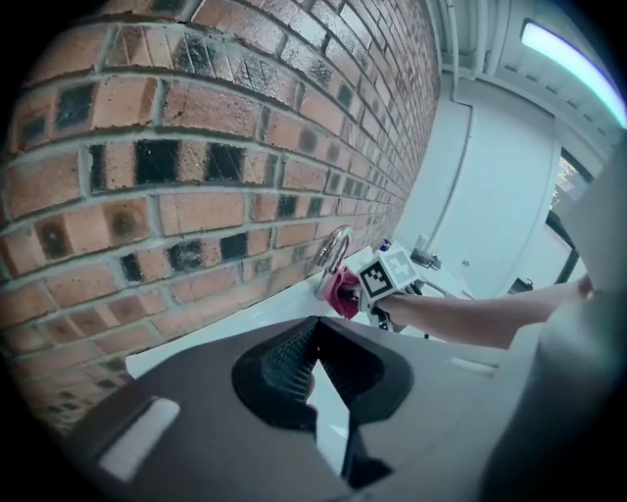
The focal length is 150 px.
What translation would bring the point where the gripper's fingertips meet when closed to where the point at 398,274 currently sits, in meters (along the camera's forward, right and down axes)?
(0.113, 0.129, -0.013)

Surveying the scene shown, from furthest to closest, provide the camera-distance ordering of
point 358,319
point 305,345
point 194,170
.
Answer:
1. point 358,319
2. point 194,170
3. point 305,345

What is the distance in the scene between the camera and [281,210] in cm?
25.1

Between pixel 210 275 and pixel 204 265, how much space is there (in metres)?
0.02

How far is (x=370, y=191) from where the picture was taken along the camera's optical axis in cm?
50.6

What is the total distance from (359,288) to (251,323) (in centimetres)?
24.2

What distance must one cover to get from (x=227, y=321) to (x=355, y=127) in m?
0.50

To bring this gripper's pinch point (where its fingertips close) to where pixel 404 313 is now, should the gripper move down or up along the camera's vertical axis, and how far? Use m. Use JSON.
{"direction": "down", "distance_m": 0.053}

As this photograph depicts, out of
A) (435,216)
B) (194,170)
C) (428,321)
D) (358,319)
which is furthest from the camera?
(435,216)

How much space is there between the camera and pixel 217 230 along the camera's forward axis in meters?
0.18

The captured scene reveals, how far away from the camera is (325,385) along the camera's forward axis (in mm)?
252

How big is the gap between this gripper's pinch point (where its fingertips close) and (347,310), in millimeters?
278

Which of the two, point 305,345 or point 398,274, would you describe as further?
point 398,274

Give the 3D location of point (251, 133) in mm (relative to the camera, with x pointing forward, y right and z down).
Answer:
(147, -79, -143)

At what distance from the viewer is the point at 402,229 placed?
142.8cm

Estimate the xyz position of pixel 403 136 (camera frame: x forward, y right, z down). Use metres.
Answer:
(0.493, 0.381, -0.489)

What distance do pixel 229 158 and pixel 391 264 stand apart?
27.8cm

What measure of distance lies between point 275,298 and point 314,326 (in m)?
0.29

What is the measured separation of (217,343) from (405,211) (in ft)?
5.54

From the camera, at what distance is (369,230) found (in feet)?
2.41

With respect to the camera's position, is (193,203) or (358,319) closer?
(193,203)

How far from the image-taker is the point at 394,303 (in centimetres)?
22.8

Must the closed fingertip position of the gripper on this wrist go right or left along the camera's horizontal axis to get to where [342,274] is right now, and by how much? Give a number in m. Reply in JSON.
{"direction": "right", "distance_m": 0.063}

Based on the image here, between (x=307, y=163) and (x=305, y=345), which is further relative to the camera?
(x=307, y=163)

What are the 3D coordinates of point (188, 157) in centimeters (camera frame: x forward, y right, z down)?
(11.1, -13.2, -9.7)

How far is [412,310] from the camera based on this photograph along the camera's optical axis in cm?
20.1

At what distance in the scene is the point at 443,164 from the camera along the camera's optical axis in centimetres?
101.8
